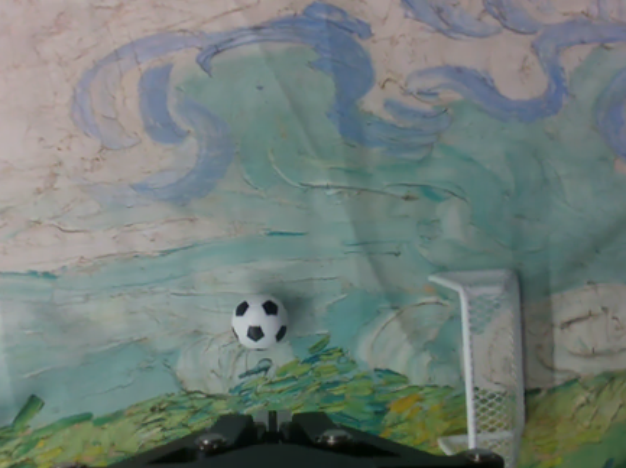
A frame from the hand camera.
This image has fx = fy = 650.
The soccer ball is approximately 3 cm in width.
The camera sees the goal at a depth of 37 cm.
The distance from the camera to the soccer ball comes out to 38 cm.
